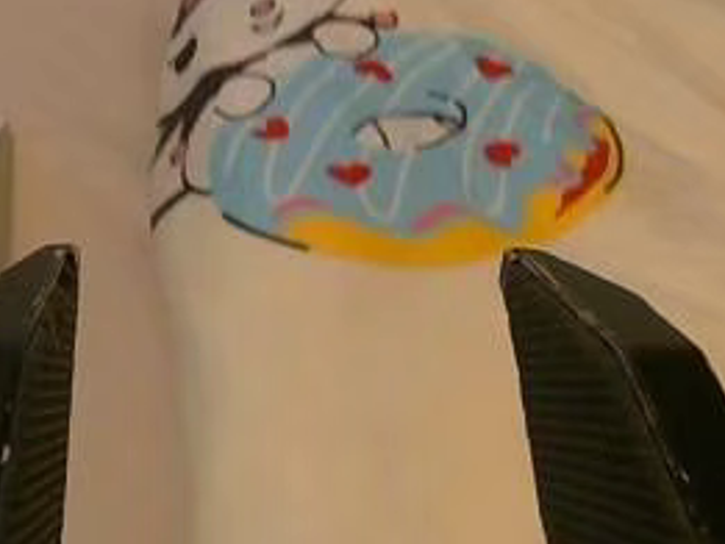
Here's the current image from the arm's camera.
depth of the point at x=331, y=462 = 28.5 cm
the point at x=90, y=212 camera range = 39.1 cm
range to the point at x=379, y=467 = 28.5 cm
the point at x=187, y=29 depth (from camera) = 44.2 cm
